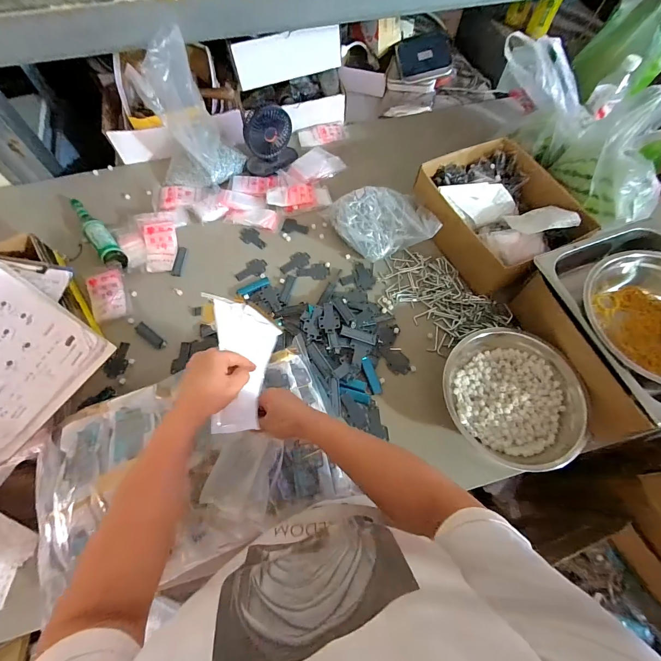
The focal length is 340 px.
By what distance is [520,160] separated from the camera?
2.573 feet

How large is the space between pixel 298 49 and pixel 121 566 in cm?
112.9

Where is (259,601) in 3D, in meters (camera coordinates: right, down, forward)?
(-0.058, 0.221, 0.274)

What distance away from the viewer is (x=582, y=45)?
43.26 inches

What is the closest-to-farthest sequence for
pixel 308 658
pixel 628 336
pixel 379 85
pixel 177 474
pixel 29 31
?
pixel 308 658 → pixel 177 474 → pixel 628 336 → pixel 29 31 → pixel 379 85

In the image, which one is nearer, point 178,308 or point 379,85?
point 178,308

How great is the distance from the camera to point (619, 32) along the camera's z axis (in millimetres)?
981

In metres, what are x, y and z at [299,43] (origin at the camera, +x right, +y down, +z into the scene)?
(-0.081, -0.753, 0.880)

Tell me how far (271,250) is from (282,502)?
1.782 feet

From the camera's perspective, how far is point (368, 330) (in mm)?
706

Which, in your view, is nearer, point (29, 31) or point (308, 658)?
point (308, 658)

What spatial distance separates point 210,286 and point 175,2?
0.559m

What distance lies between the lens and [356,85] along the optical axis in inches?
41.92

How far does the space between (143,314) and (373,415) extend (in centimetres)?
53.3

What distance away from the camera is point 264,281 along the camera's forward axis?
0.762m

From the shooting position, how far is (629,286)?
62.6 cm

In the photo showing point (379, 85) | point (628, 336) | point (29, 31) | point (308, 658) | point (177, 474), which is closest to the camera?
point (308, 658)

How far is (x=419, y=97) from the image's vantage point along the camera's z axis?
3.434ft

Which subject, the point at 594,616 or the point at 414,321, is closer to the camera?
the point at 594,616

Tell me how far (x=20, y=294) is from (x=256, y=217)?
0.490m

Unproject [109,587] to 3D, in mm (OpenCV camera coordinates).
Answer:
(-213, 247, 323)

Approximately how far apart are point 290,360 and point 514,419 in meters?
0.429

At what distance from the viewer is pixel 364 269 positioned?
0.771 m
